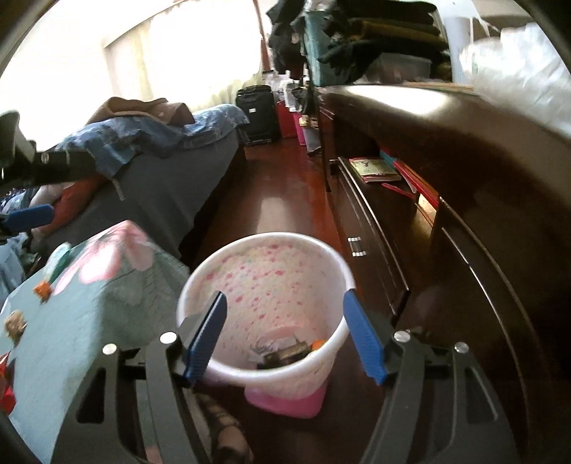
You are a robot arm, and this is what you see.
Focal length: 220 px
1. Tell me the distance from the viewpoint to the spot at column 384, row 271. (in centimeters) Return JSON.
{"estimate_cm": 37.4}
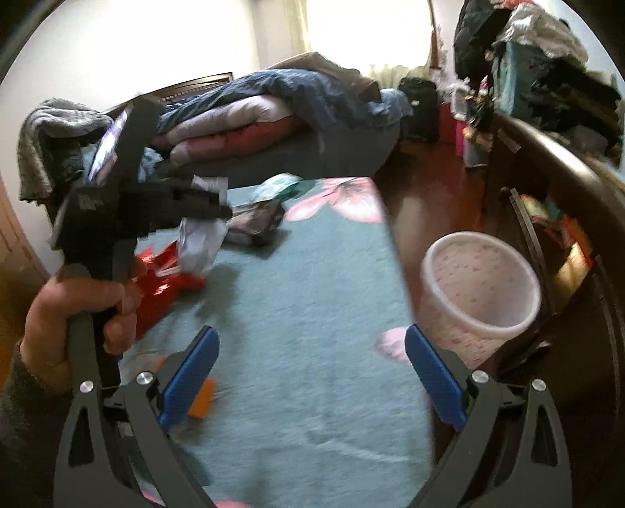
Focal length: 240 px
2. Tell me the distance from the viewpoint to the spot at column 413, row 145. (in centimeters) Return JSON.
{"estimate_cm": 215.3}
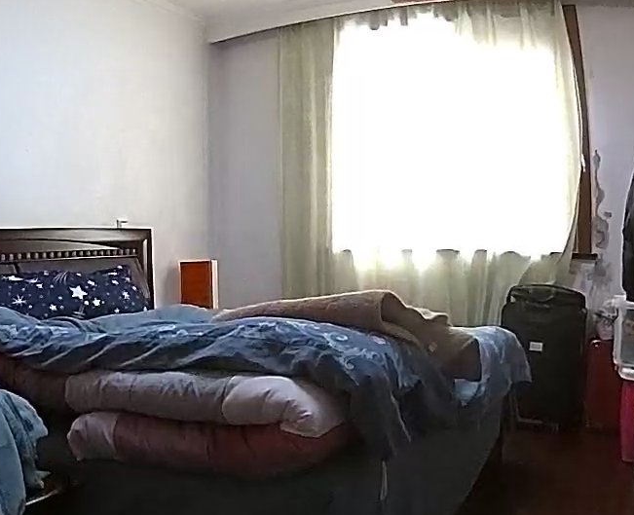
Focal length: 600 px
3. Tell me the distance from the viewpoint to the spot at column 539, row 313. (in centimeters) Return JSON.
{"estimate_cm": 288.0}
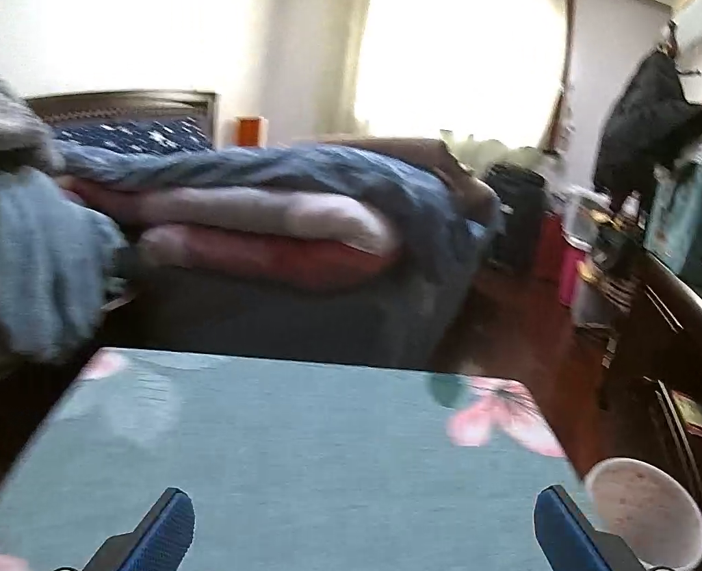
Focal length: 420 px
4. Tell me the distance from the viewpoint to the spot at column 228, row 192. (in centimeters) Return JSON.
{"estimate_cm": 78.2}
